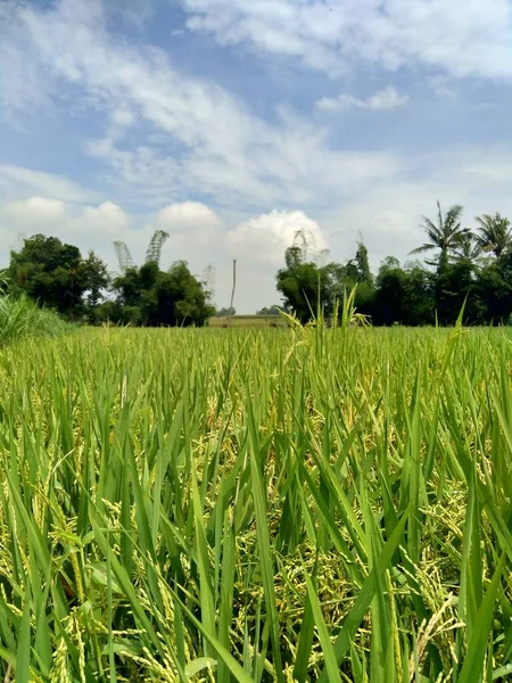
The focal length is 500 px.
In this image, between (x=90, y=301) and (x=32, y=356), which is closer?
(x=32, y=356)

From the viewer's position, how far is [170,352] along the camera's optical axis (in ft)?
7.22

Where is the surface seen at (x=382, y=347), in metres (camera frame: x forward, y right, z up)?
(2.02, 0.51, -0.03)

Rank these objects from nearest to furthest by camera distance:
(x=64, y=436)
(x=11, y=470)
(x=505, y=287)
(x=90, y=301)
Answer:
(x=11, y=470), (x=64, y=436), (x=505, y=287), (x=90, y=301)

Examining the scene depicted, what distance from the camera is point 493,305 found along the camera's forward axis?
85.9 feet

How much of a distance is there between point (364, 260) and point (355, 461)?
38.7 m

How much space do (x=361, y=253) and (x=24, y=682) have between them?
3909 cm

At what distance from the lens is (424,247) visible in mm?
31328

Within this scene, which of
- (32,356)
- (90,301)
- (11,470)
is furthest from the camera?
(90,301)

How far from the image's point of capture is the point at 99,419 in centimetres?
83

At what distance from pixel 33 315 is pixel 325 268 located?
29753 mm

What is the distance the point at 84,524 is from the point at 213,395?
748 millimetres

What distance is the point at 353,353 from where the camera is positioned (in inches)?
65.0

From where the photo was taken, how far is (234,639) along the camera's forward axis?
19.3 inches

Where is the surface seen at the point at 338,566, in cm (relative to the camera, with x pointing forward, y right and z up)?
(56, 9, -25)

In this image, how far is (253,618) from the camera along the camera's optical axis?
48 centimetres

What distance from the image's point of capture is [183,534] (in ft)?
1.88

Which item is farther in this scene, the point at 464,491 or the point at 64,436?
the point at 64,436

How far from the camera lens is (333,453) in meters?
0.87

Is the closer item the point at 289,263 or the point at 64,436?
the point at 64,436

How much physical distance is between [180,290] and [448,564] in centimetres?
3105

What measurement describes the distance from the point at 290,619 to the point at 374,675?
0.19 meters

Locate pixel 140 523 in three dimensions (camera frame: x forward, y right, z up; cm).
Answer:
(53, -12, -19)
